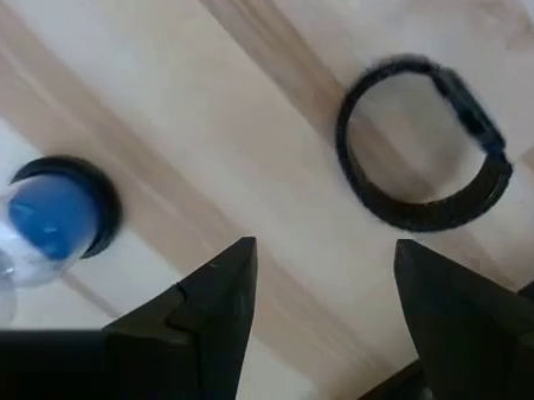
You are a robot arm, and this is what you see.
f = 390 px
* **the black wristwatch at (438, 215) z-depth (mm):** 151
* **the black wristwatch at (438, 215) grip opening (mm):** 55
